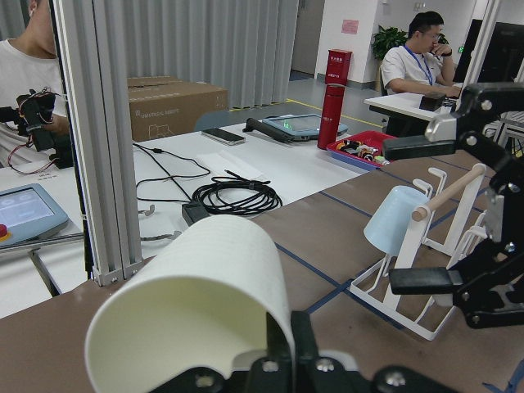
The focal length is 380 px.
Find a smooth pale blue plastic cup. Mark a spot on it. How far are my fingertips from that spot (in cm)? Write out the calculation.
Where the fingertips would meet: pixel (293, 334), depth: about 16.0 cm
Smooth pale blue plastic cup: pixel (385, 231), depth: about 53.3 cm
Forward = object depth - fingertip depth = 53.3 - 16.0 = 37.3 cm
Right of the fingertips: about 15.7 cm
Down from the fingertips: about -1.1 cm
Distance = sqrt(forward^2 + right^2 + down^2) = sqrt(37.3^2 + 15.7^2 + (-1.1)^2) = 40.5 cm
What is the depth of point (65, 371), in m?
0.422
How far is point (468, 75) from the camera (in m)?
1.168
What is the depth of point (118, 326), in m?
0.158
